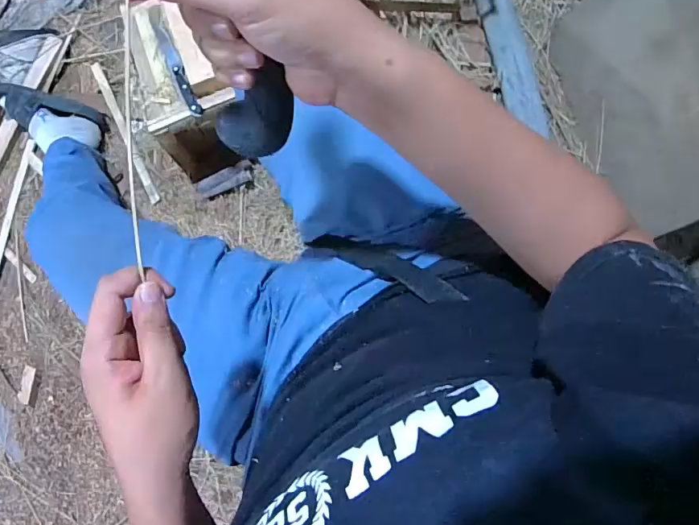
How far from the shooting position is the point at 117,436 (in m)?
0.246

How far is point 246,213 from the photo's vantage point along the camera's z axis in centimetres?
88.9

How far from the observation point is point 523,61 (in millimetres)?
895

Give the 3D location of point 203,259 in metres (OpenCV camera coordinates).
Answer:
(-0.160, -0.003, 0.528)

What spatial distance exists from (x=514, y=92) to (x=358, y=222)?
0.599 metres

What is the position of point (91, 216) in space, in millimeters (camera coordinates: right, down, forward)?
(-334, -58, 579)

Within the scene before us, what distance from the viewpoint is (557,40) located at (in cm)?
90.7

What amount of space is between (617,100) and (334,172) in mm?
664

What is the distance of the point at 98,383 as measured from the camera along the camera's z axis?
0.249m

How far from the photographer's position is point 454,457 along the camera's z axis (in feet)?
0.620

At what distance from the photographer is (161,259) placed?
52.7 centimetres

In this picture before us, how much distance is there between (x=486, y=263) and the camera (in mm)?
418

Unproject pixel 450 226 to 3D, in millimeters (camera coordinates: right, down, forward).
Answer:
(92, -32, 444)

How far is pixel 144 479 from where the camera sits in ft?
0.825

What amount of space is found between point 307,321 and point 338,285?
0.042 meters
